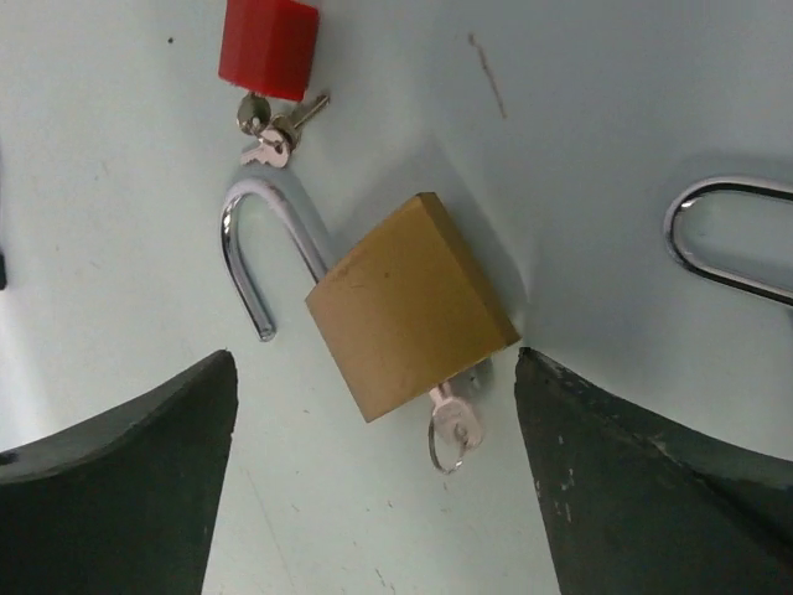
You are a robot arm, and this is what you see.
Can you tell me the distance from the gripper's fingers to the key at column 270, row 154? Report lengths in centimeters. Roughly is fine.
10 centimetres

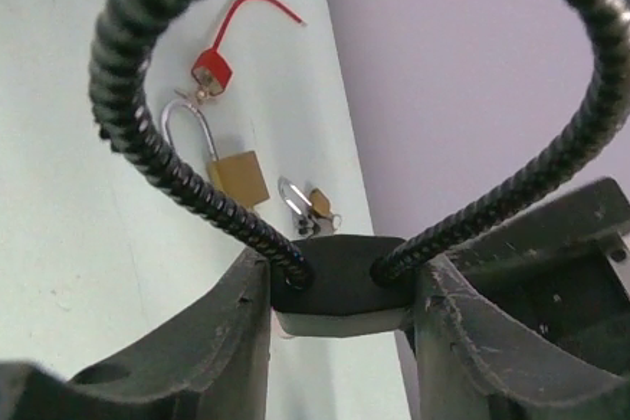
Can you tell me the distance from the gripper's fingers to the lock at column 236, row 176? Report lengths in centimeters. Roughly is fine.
43 centimetres

